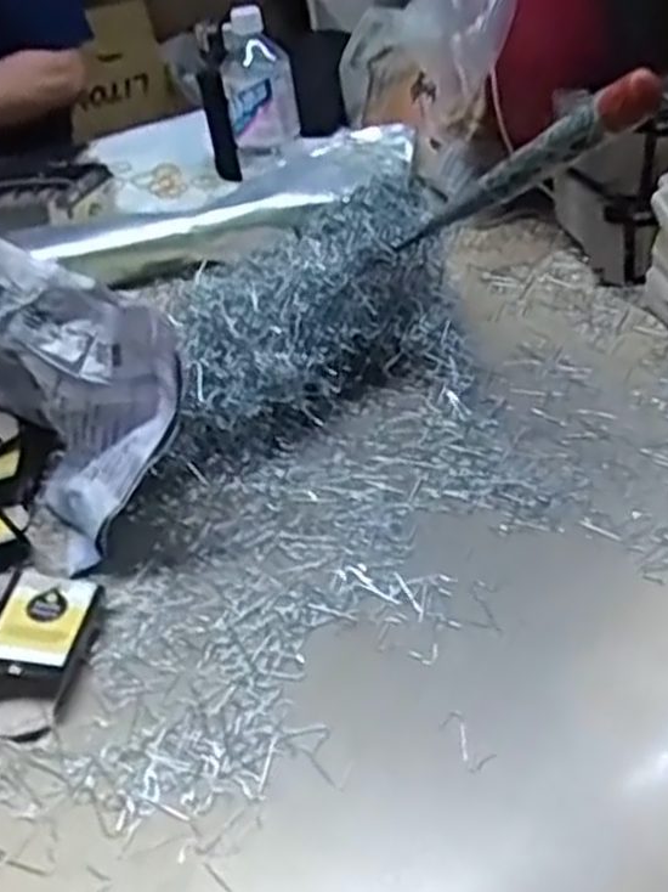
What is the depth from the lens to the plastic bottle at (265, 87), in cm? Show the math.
Edges: (242, 5), (271, 150)
Actual size across the line of sight ≈ 16.0 cm
Size in the image = sqrt((271 - 242)^2 + (150 - 5)^2) = 148 px
Focal length ≈ 940 px
Distance = focal length * actual size / size in the image = 940 * 16.0 / 148 = 101.6 cm
